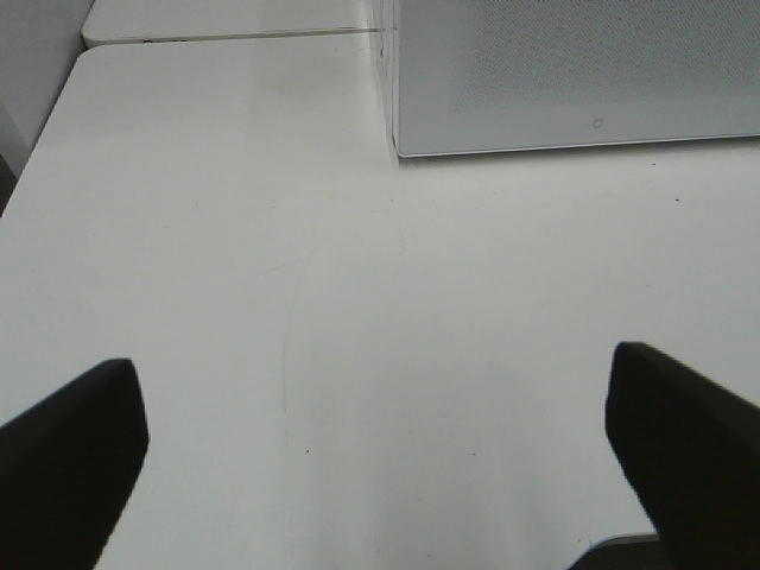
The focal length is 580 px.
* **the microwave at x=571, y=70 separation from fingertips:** 17.2 inches
